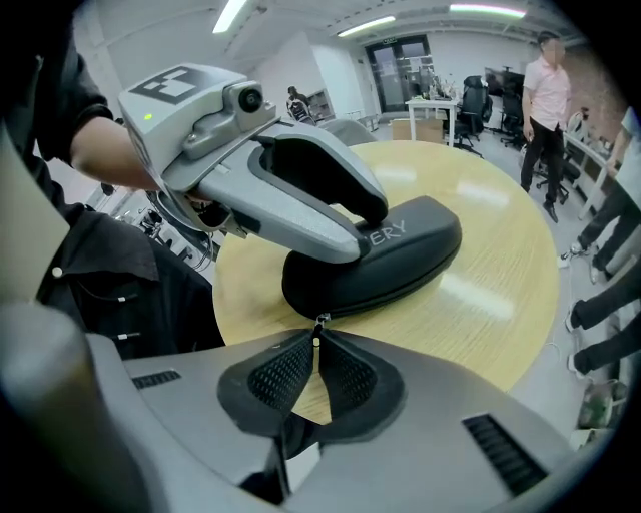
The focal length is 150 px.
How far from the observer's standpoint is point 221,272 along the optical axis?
249mm

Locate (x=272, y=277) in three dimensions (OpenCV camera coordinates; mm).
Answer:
(-59, 31, 196)

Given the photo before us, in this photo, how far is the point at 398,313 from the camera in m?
0.118

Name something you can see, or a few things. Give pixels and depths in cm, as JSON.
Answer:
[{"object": "case", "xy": [400, 249], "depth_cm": 10.4}]

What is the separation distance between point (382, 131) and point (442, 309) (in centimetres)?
496.3

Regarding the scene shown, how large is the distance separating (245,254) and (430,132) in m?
2.710

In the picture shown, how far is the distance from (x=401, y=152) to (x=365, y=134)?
16.41 inches

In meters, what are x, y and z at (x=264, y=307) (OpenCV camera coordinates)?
(-0.063, 0.064, 0.171)

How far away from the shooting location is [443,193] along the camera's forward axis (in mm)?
180

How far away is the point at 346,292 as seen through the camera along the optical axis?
0.366 feet

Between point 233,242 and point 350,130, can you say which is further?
point 350,130

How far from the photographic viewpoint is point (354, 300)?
0.364 ft

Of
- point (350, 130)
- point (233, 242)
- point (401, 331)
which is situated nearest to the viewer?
point (401, 331)

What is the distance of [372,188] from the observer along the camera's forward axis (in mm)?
122

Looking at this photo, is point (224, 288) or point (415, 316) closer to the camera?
point (415, 316)

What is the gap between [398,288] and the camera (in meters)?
0.107

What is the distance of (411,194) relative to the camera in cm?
20.1

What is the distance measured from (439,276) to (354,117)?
4.811 meters
